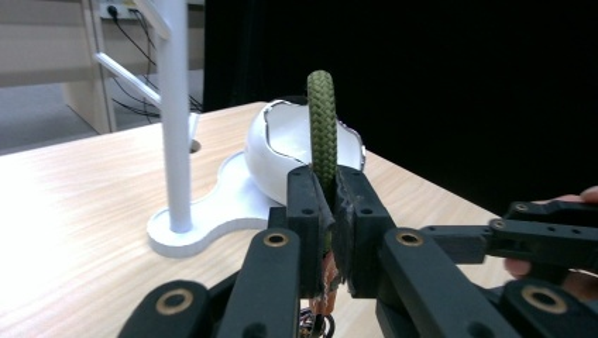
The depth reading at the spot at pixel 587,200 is 0.17 m.
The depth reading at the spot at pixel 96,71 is 1.44 m.
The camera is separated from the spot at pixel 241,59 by 1.32 m.
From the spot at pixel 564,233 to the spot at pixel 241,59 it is 1.32 m.
